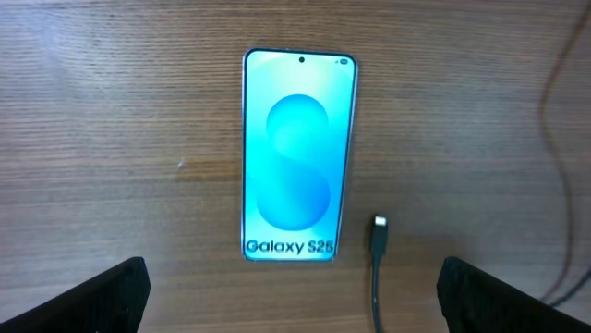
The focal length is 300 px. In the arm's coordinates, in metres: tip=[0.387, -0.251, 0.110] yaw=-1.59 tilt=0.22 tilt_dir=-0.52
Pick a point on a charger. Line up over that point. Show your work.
Charger: pixel (379, 229)
Where the gripper would land: (277, 174)
Offset right in the image ≈ 0.077 m
Offset up in the image ≈ -0.046 m
Image right, in the arm's axes = (cos(yaw), sin(yaw)) = (cos(-1.59), sin(-1.59)) = (-0.019, -1.000)
Image up, in the arm's axes = (-sin(yaw), cos(yaw)) = (1.000, -0.019)
Move = offset right · image right + offset up · image up = 0.077 · (-0.019, -1.000) + (-0.046) · (1.000, -0.019) = (-0.047, -0.076) m
Goal = tip + move = (0.387, -0.251) + (-0.047, -0.076) = (0.340, -0.327) m
Distance to move = √((-0.047)² + (-0.076)²) = 0.089 m
Lined up to begin with (within 0.02 m)? 0.089 ≥ 0.02, so no
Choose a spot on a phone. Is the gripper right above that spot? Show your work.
Phone: pixel (297, 152)
Where the gripper would land: (277, 174)
Offset right in the image ≈ 0.014 m
Offset up in the image ≈ 0.015 m
Image right, in the arm's axes = (cos(yaw), sin(yaw)) = (cos(-1.59), sin(-1.59)) = (-0.019, -1.000)
Image up, in the arm's axes = (-sin(yaw), cos(yaw)) = (1.000, -0.019)
Move = offset right · image right + offset up · image up = 0.014 · (-0.019, -1.000) + 0.015 · (1.000, -0.019) = (0.015, -0.014) m
Goal = tip + move = (0.387, -0.251) + (0.015, -0.014) = (0.402, -0.265) m
Distance to move = √(0.015² + (-0.014)²) = 0.021 m
Lined up (within 0.02 m)? 0.021 ≥ 0.02, so no
